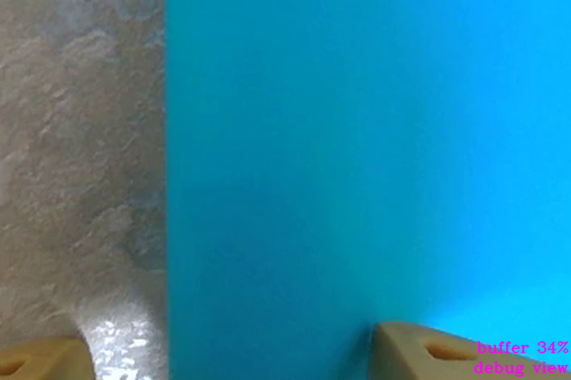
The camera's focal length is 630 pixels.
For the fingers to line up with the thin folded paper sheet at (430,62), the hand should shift 2.9 cm to the right.
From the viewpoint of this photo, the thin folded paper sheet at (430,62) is 8.6 cm away.
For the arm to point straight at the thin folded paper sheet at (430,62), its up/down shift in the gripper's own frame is 4.2 cm up.
